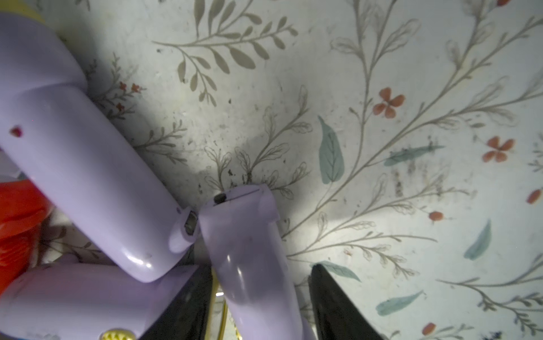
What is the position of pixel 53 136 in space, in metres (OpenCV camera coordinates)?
(-0.081, -0.011, 0.073)

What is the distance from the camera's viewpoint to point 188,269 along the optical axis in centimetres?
11.9

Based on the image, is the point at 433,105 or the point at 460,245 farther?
the point at 460,245

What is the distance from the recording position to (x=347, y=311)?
0.064 meters

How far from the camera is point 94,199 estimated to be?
0.080m

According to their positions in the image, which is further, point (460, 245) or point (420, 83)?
point (460, 245)

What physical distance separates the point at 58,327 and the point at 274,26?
0.174m

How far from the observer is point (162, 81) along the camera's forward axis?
96 millimetres

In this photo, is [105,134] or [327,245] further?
[327,245]

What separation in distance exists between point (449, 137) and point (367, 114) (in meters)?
0.044

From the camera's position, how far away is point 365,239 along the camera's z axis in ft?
0.380

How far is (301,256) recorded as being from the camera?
12.1 centimetres

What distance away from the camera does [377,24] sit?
0.278 feet

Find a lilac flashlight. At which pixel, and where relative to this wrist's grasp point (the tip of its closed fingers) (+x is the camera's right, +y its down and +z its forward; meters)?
[250,250], offset (-0.007, -0.016, -0.010)

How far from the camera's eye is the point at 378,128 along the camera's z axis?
98 millimetres

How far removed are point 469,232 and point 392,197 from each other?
2.03 inches

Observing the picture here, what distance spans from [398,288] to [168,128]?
16.9 cm

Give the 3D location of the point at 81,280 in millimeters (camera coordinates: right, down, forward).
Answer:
(-102, 59, 106)
